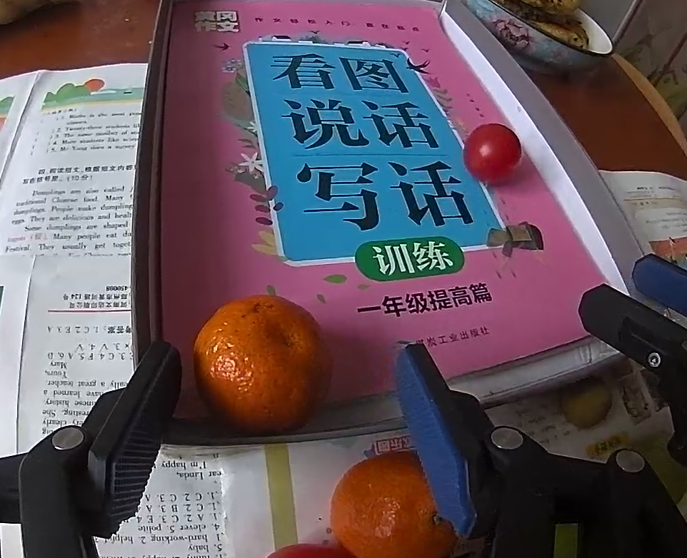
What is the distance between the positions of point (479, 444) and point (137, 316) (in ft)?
0.320

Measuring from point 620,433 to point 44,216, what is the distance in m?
0.295

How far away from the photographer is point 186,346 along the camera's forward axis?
147 mm

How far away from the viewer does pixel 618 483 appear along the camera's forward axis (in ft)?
0.204

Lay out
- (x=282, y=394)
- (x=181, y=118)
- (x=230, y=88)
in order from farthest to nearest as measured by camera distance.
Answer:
1. (x=230, y=88)
2. (x=181, y=118)
3. (x=282, y=394)

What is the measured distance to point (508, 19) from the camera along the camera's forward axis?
29.6 centimetres

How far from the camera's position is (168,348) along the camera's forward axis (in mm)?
103

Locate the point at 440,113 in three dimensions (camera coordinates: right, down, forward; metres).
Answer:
(0.061, -0.099, 0.250)

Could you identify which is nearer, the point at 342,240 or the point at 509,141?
the point at 342,240

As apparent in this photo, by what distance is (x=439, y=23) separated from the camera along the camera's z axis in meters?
0.317

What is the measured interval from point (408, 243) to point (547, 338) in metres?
0.078

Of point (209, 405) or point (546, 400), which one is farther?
point (546, 400)

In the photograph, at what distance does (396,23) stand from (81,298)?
292mm

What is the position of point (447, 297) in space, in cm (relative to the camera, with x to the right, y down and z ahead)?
(4.4, 0.8, 18.3)

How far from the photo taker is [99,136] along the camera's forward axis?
0.196m

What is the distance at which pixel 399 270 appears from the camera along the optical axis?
0.185 metres

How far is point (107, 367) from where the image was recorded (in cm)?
14.5

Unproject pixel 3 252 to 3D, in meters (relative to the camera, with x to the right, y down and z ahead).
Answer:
(-0.149, -0.008, 0.152)

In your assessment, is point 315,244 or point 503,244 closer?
point 315,244

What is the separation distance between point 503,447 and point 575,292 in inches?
6.07

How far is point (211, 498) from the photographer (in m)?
0.133

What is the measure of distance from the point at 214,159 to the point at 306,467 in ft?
0.453

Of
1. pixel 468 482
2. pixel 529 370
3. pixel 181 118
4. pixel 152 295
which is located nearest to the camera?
pixel 468 482
